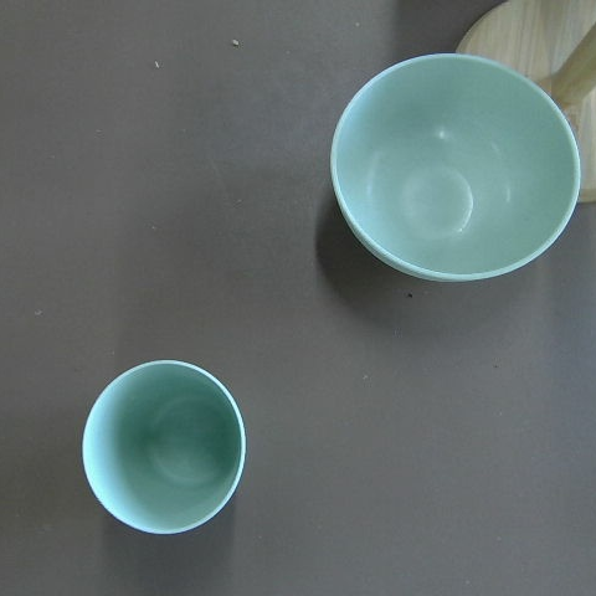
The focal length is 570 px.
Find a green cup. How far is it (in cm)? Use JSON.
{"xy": [163, 440], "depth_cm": 34.4}
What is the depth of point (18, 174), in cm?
38.9
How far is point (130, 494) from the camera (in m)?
0.288
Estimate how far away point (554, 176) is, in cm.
32.1
